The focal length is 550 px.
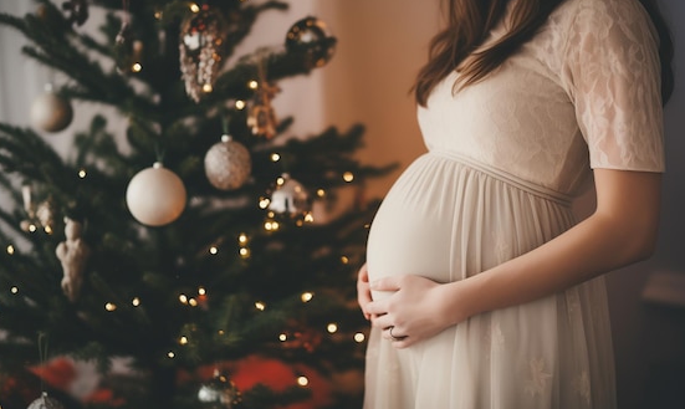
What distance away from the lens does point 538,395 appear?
0.76 m

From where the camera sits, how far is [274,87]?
1111 mm

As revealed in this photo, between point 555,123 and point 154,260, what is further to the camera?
point 154,260

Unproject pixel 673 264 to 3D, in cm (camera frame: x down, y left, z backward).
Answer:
(14, -78, -130)

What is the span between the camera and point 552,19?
0.78 m

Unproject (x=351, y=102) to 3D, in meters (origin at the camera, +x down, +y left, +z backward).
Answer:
(-0.38, -0.03, -2.04)

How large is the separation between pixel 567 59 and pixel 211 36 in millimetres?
611

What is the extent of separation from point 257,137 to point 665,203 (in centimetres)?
96

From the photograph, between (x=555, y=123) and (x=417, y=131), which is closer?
(x=555, y=123)

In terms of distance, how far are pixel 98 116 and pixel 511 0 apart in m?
0.88

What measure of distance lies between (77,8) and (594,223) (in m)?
0.99

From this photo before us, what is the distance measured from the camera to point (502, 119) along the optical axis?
2.56 ft

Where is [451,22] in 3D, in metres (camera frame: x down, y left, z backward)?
(-0.35, -0.21, -1.07)

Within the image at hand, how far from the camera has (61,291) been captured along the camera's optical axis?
107 cm

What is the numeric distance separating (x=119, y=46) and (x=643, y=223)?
90 cm

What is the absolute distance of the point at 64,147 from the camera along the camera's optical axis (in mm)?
1955

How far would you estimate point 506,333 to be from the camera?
78 cm

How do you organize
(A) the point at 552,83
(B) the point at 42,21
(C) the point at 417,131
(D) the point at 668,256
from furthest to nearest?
(C) the point at 417,131 → (D) the point at 668,256 → (B) the point at 42,21 → (A) the point at 552,83

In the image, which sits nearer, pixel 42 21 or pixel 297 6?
pixel 42 21

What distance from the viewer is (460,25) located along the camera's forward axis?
1.03m

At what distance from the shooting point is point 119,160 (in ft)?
3.65

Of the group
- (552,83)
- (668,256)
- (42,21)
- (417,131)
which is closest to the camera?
(552,83)

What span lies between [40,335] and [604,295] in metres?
0.98
